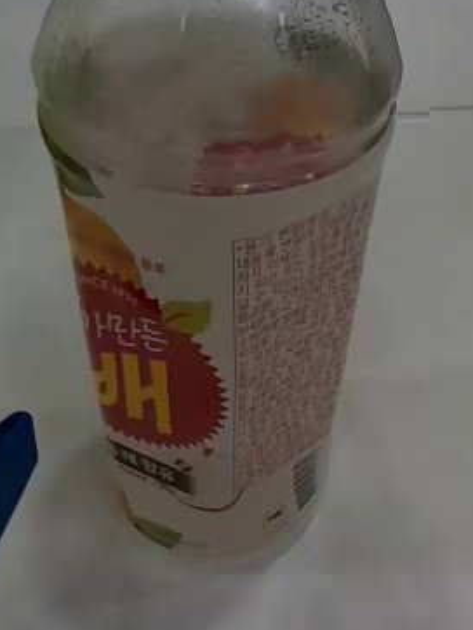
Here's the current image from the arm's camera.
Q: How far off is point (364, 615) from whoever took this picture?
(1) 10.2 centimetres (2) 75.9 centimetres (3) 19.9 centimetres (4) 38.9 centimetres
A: (3) 19.9 centimetres
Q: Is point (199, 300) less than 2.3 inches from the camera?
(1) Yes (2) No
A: (2) No
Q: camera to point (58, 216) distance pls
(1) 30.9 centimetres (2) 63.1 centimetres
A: (1) 30.9 centimetres
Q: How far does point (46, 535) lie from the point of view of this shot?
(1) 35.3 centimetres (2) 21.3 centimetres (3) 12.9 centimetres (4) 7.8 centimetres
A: (2) 21.3 centimetres
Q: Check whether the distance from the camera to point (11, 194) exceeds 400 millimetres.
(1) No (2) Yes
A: (1) No
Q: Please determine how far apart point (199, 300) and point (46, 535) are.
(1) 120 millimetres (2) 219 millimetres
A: (1) 120 millimetres
